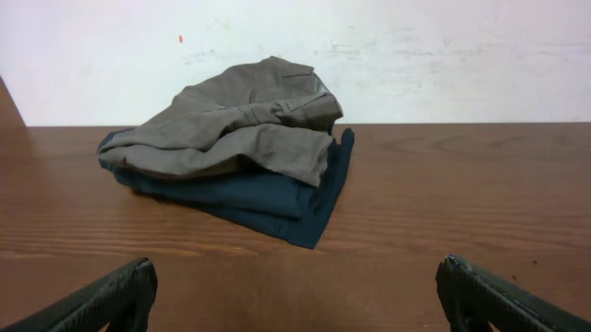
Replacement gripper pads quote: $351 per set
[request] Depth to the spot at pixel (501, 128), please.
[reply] 60.8 centimeters
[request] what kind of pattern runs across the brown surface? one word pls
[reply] Woodgrain
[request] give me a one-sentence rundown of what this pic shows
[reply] A crumpled grey cloth and a dark blue cloth sit in a pile on a brown wooden surface in front of a white wall, with two dark gripper fingers at the bottom corners.
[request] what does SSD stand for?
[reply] Solid-state drive
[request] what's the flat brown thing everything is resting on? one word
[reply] Table
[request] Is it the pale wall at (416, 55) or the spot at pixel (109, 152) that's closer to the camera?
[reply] the spot at pixel (109, 152)
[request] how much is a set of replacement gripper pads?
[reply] A set of replacement gripper pads costs $351.
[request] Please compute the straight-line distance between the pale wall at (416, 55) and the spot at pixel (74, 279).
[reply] 60.9 centimeters
